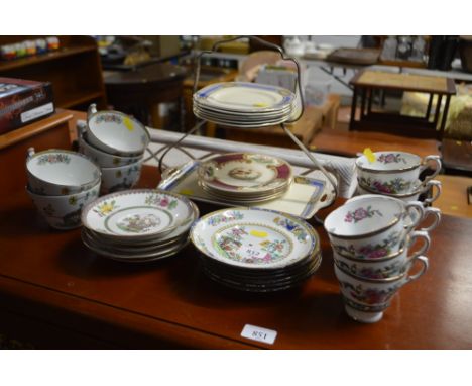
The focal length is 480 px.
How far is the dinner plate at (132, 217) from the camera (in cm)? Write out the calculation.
Edges: (80, 217), (198, 217)
True size: about 23.4 cm
Size in the image = 198 - 80 = 118 px
Depth = focal length * true size / size in the image = 480 * 23.4 / 118 = 95.2 cm
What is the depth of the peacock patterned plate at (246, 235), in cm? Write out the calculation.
Edges: (190, 233), (319, 244)
True size: about 24.1 cm
Size in the image = sqrt((319 - 190)^2 + (244 - 233)^2) = 129 px
Depth = focal length * true size / size in the image = 480 * 24.1 / 129 = 89.7 cm
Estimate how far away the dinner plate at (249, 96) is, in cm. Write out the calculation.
Edges: (194, 93), (293, 99)
True size: about 21.9 cm
Size in the image = sqrt((293 - 194)^2 + (99 - 93)^2) = 99 px
Depth = focal length * true size / size in the image = 480 * 21.9 / 99 = 106.2 cm
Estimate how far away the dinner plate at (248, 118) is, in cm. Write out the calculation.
Edges: (194, 115), (290, 117)
True size: about 18.7 cm
Size in the image = sqrt((290 - 194)^2 + (117 - 115)^2) = 96 px
Depth = focal length * true size / size in the image = 480 * 18.7 / 96 = 93.5 cm
